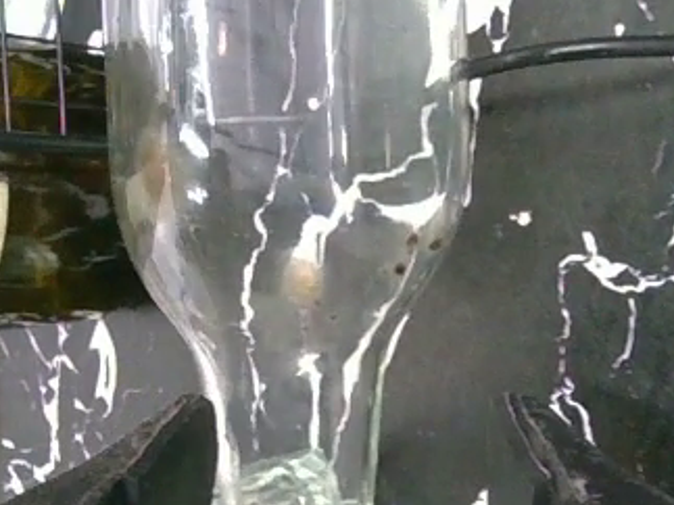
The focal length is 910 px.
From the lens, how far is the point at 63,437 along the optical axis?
0.29m

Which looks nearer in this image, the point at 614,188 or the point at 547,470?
the point at 547,470

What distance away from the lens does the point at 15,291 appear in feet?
0.71

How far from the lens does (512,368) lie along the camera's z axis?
18.2 cm

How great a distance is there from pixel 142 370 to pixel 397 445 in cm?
9.1

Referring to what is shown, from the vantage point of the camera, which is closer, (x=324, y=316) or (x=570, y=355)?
(x=324, y=316)

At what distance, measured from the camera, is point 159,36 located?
13.9cm

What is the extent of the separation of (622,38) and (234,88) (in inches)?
2.92

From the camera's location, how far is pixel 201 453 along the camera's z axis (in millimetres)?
130

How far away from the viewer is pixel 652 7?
0.528ft

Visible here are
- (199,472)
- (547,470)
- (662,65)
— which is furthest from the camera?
(662,65)

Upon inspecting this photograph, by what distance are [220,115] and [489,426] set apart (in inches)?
3.51

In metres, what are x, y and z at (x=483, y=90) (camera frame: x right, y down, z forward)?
(0.030, -0.033, 0.184)

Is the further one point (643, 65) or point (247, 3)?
point (643, 65)

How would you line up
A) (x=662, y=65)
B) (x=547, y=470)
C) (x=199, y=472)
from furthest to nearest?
(x=662, y=65)
(x=199, y=472)
(x=547, y=470)

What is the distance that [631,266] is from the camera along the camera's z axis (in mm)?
165

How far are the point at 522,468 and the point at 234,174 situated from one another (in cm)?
6.2

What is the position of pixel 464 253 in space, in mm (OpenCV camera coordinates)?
(27, 0, 189)

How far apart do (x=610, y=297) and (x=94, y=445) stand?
174 millimetres

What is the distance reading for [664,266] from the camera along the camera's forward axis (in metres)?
0.16

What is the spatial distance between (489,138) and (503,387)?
0.05 meters

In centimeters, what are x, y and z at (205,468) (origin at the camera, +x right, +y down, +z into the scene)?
(-1.9, 3.2, 13.2)

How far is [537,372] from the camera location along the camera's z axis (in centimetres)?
17.8
